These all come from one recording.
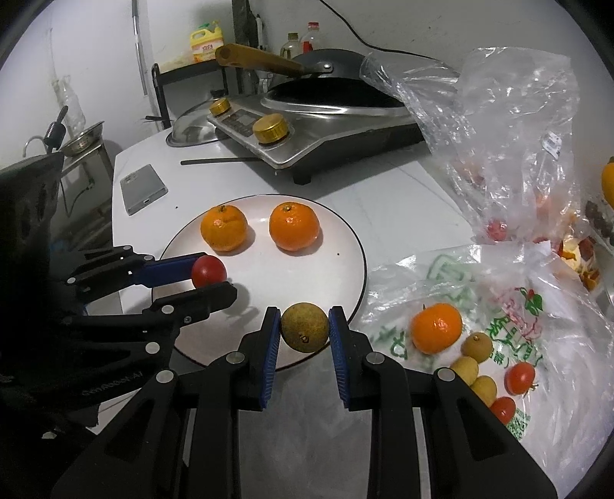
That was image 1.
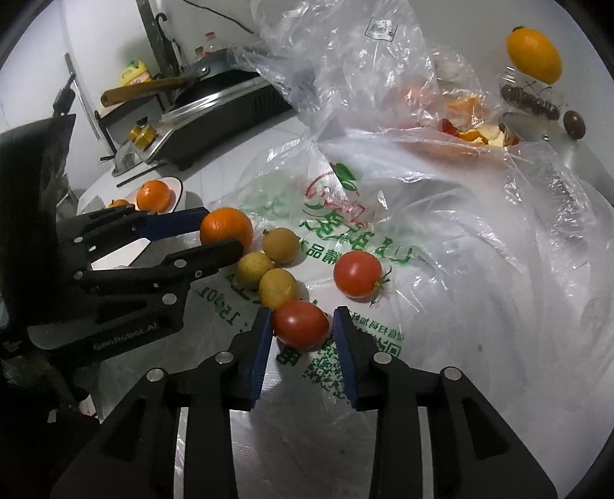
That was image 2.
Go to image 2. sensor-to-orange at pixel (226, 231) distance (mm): 158
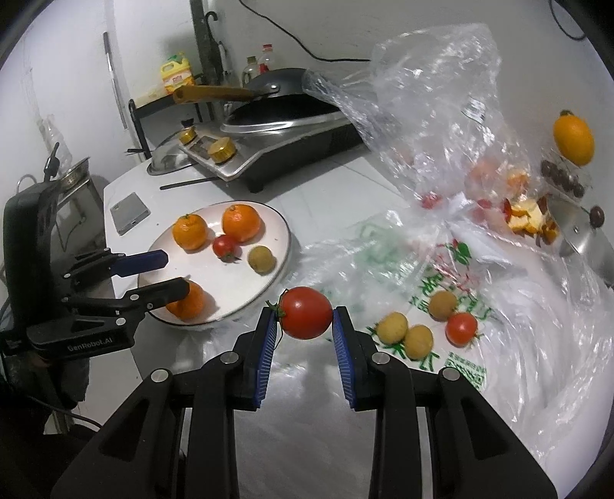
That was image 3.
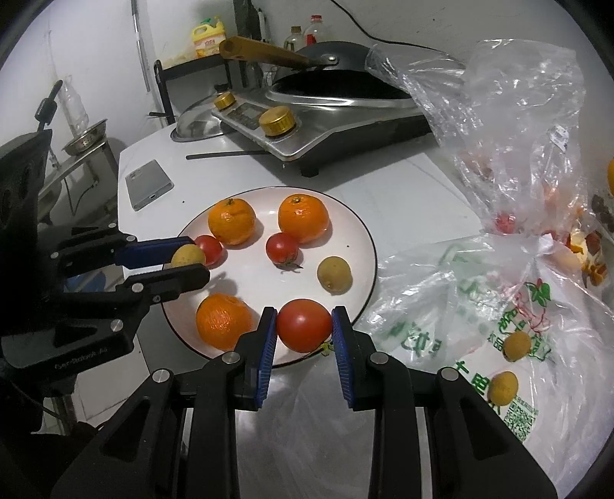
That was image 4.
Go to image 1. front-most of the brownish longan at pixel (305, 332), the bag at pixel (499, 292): brownish longan
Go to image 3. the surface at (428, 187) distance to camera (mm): 265
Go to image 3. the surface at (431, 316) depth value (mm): 183
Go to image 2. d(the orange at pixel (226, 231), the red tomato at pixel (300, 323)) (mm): 86
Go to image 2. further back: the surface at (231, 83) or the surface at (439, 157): surface at (231, 83)
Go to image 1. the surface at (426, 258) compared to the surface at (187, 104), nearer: surface at (426, 258)
